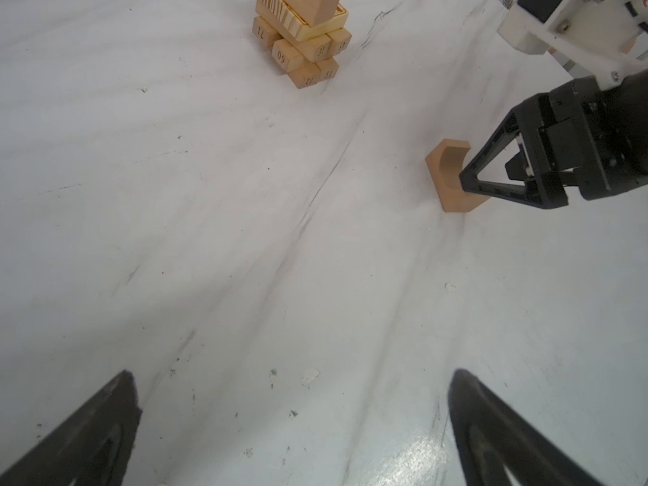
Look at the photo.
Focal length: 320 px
1. Do I correct left or right to get aligned with the curved tan wood block seen at (313, 0)? Tell me briefly.
Looks like right.
2. Forward distance along the approach axis, fingertips to the curved tan wood block seen at (313, 0)? Tell me briefly.
About 24.3 cm, forward only.
3. Is the arch-cut block seen at (446, 158) rightward of where the gripper currently is?
Yes.
4. Up or down from the gripper's aim in the wrist cam: how far to the curved tan wood block seen at (313, 0)? Answer in a sentence.
I'd say 11.3 cm up.
5. Tell me how much farther the gripper must advance to line up with the arch-cut block seen at (446, 158). Tell me briefly.
23.0 cm along the approach axis.
